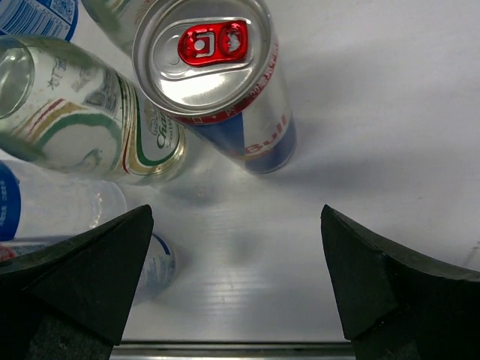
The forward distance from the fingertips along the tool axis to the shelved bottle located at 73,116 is two centimetres.
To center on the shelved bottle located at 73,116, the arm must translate left.
